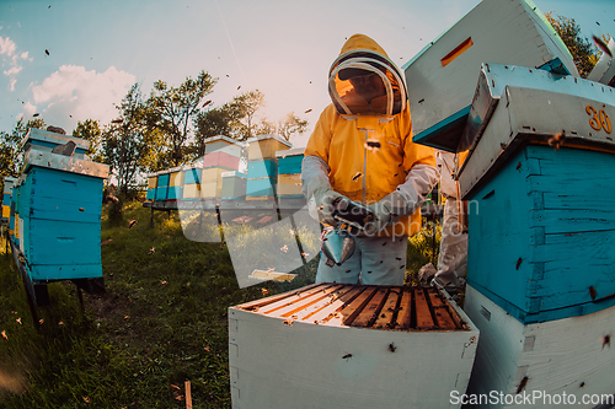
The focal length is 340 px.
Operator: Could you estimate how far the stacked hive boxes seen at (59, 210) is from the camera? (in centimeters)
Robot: 181.7 centimeters
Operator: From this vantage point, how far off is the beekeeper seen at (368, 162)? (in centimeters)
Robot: 145.3 centimeters
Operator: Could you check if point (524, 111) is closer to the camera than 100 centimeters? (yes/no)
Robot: yes
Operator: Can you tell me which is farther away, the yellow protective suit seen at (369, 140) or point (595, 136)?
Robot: the yellow protective suit seen at (369, 140)
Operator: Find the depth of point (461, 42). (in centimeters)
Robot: 95.4 centimeters
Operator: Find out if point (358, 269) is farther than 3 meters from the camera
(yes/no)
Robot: no
